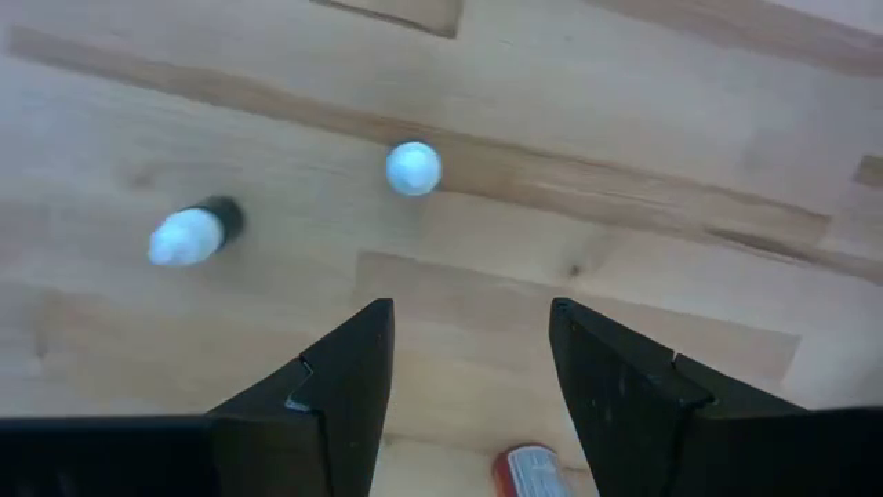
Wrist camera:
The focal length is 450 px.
- How wide is the white cap seen at 411,160 where the fingers would close on it (cm)?
- 1.8 cm
